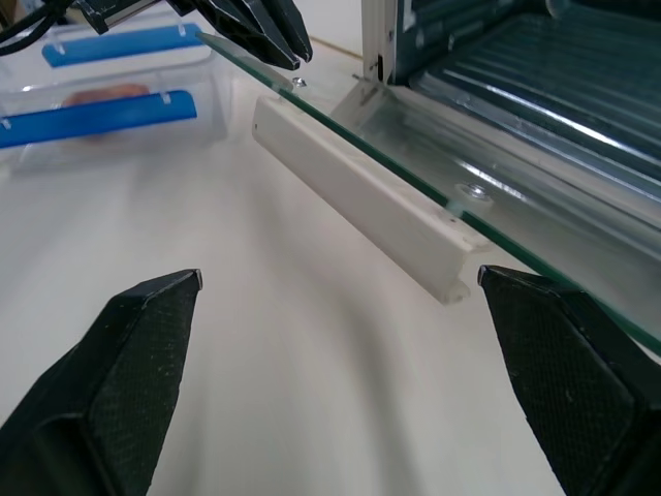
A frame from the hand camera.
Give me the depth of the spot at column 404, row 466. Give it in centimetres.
I'd say 15.5 centimetres.
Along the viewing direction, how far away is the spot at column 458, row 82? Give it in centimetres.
Roughly 27.5 centimetres.
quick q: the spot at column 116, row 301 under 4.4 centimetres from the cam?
no
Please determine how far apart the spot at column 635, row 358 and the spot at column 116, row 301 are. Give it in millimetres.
It's about 85 millimetres.
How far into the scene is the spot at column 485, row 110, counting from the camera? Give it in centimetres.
The spot at column 485, row 110 sits about 24.6 centimetres away.
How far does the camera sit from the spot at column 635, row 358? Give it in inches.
The camera is 2.3 inches from the spot at column 635, row 358.
